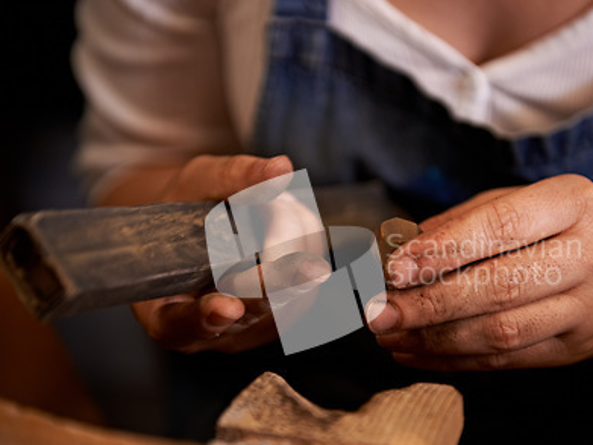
From where the picture was taken, the wooden block is about 34.0 centimetres away.
